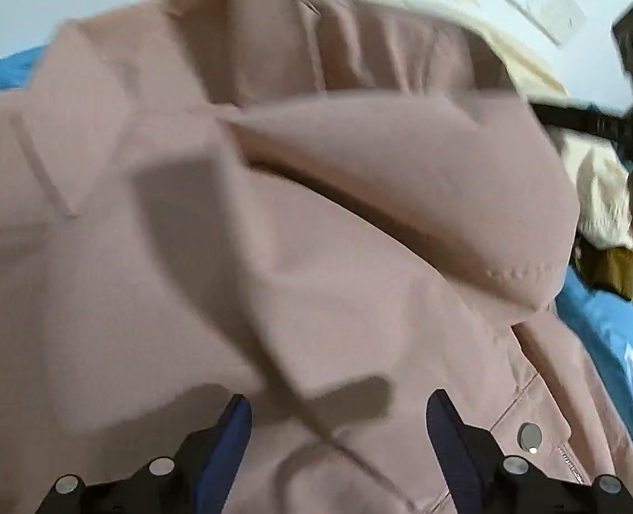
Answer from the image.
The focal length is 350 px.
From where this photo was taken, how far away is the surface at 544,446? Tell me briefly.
It's about 5 inches away.
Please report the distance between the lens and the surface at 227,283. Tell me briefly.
The surface at 227,283 sits about 5 inches away.
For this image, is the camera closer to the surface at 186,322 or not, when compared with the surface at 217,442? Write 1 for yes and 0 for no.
0
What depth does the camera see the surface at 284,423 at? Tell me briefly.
It's roughly 4 inches from the lens.
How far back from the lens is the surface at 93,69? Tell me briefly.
5 inches.
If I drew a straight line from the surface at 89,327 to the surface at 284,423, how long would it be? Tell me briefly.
Looks like 3 inches.
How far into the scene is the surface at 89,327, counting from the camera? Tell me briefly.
Depth: 4 inches.
